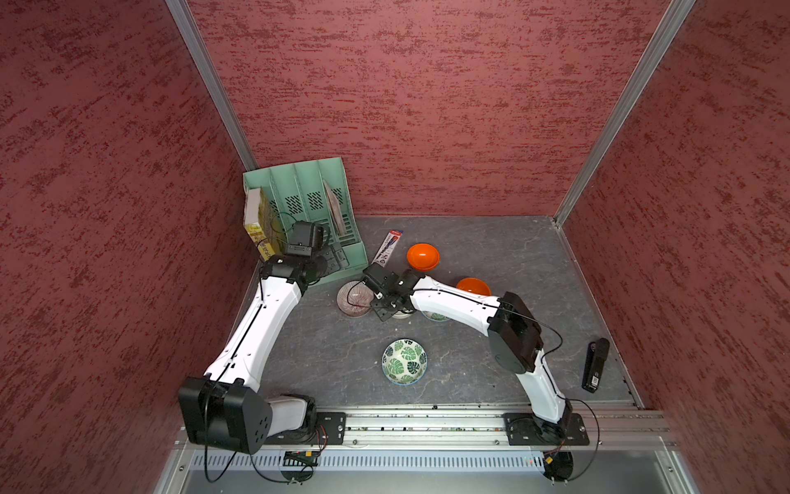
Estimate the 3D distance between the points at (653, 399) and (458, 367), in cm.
52.5
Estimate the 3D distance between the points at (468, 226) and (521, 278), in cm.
29.2
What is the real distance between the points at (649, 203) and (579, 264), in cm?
38.0
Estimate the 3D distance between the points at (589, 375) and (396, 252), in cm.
69.6
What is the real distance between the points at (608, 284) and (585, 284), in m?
0.114
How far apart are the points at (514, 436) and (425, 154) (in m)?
0.873
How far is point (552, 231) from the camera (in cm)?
120.8
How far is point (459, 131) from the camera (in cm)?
97.3
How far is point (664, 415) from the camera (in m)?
0.775
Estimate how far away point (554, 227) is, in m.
1.238
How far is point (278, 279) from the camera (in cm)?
52.1
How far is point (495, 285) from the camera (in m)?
1.037
